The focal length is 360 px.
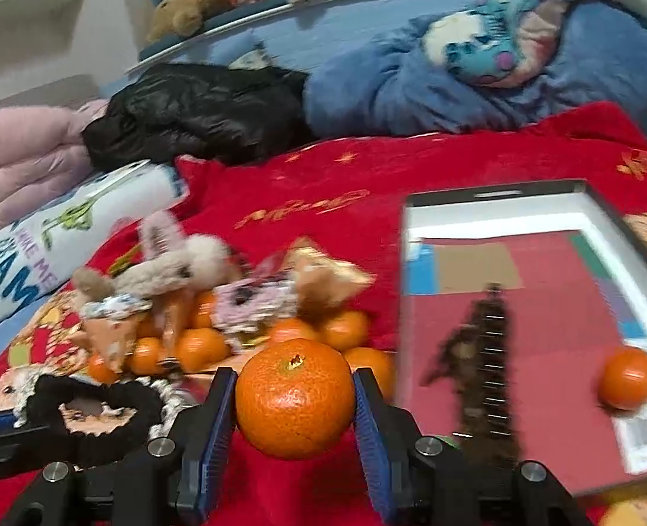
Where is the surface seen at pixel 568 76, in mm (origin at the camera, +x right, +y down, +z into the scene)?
(435, -331, 469)

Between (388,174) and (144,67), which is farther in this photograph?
(144,67)

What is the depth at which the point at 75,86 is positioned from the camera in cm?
126.3

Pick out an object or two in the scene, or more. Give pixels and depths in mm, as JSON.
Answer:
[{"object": "dark toothed hair clip", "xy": [477, 345], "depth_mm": 189}, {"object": "dimpled skin", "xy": [295, 399], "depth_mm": 97}]

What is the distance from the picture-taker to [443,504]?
58mm

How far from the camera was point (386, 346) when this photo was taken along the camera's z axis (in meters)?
0.258

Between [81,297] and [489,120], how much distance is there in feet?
2.419

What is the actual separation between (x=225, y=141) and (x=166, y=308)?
56.5 centimetres

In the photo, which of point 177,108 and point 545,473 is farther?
point 177,108

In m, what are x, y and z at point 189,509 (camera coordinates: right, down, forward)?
(-0.027, 0.050, 0.058)

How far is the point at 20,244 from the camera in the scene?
1.541 ft

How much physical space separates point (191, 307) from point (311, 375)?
22.2 cm

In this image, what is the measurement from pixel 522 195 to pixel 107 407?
15.63 inches

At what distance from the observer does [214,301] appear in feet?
0.976

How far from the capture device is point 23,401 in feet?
0.330

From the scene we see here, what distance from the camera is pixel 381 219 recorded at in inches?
16.79

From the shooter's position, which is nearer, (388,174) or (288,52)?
(388,174)

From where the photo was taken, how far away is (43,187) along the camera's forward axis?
36.87 inches
